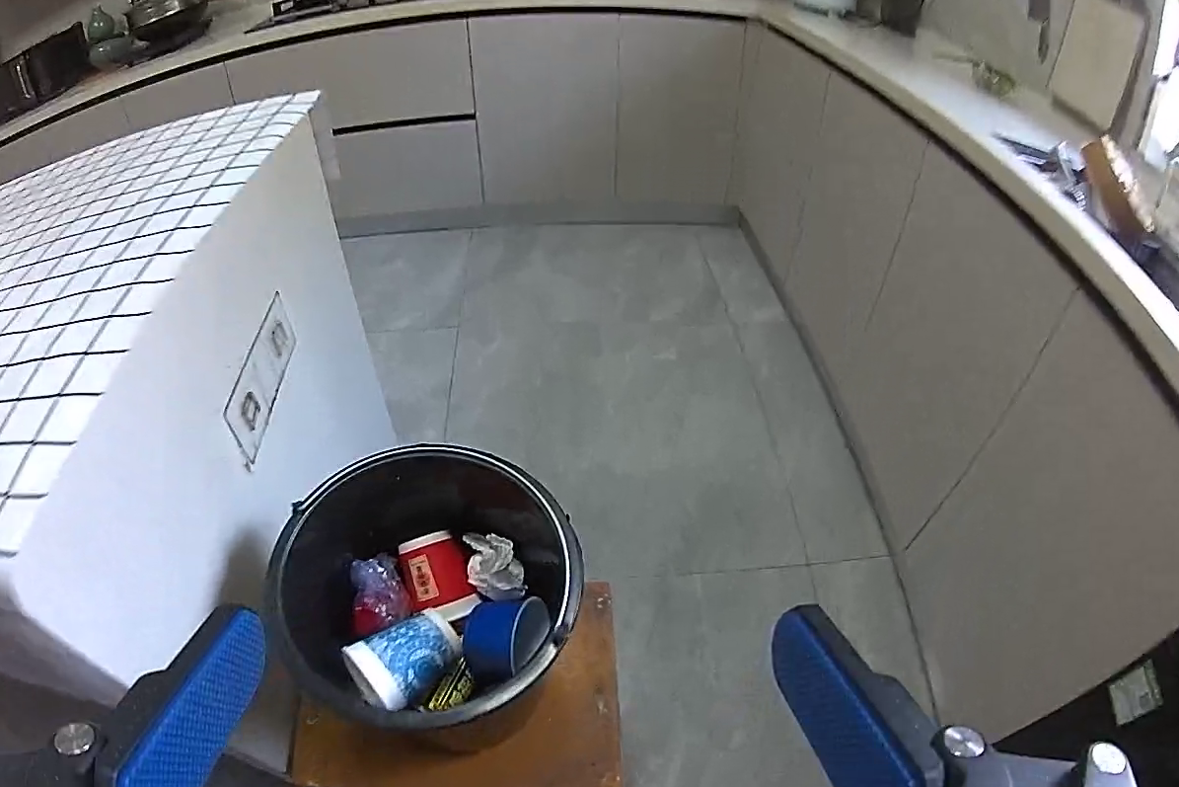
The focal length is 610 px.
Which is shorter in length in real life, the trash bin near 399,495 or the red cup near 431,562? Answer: the red cup
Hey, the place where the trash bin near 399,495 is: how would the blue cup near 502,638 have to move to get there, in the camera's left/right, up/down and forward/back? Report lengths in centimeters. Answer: 9 cm left; 11 cm up; 6 cm forward
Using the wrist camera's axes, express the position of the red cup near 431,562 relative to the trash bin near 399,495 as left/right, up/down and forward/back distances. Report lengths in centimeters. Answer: 3 cm right; 6 cm down; 0 cm forward
